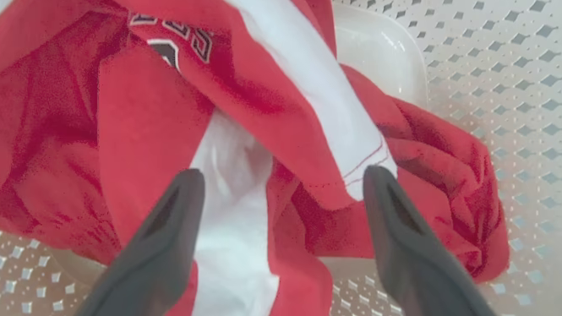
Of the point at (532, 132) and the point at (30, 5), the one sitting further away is the point at (532, 132).
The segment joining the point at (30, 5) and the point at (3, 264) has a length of 132 mm.
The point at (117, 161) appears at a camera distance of 152 mm.
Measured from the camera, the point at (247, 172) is 157 mm away.
